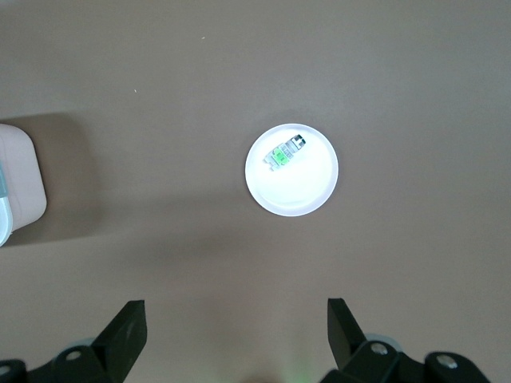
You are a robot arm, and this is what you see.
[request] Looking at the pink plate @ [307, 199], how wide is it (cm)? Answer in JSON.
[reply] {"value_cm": 18.8}
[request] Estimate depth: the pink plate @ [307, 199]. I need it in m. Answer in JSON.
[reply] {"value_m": 0.634}
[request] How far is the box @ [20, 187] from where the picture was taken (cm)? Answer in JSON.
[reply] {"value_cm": 53.9}
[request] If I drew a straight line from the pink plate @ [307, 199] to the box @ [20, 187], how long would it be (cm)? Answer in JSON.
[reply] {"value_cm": 53.0}
